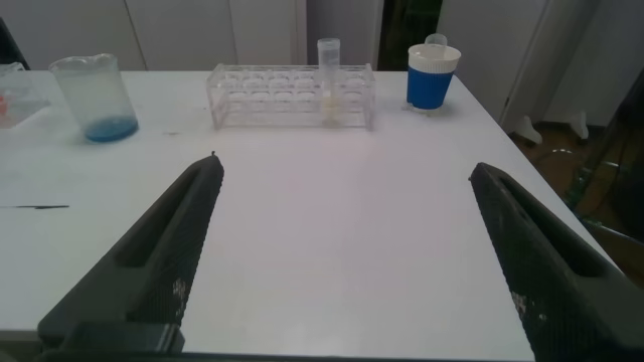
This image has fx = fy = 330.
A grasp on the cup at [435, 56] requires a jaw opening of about 67 millimeters.
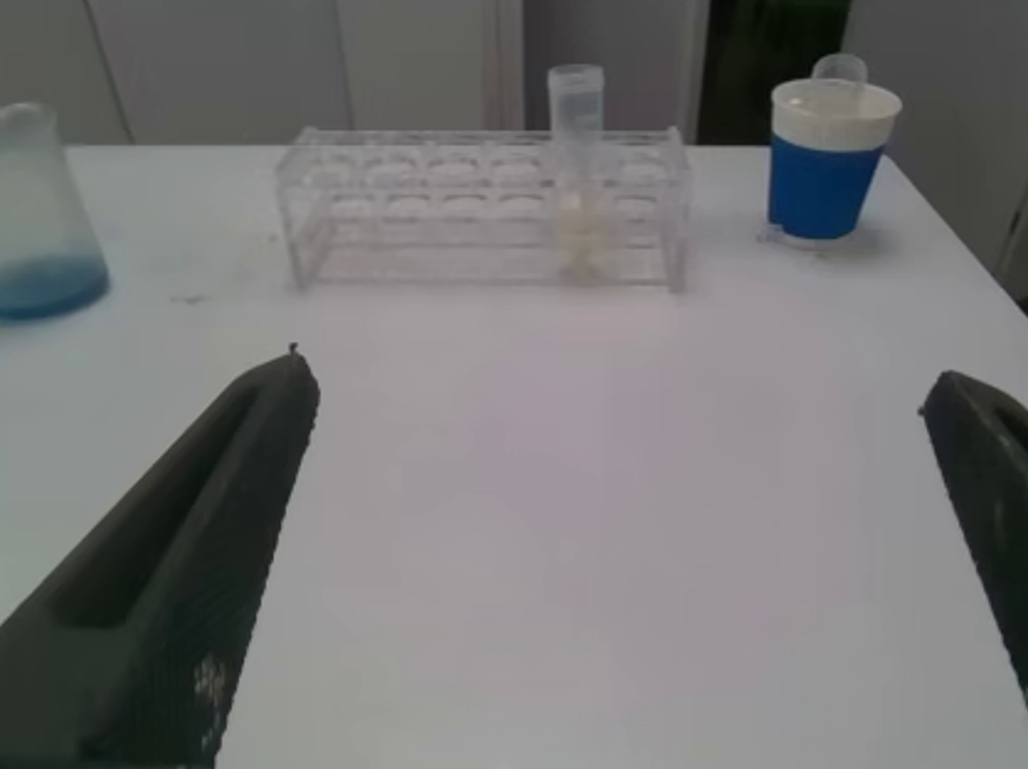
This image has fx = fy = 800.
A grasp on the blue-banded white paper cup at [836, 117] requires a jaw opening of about 63 millimeters.
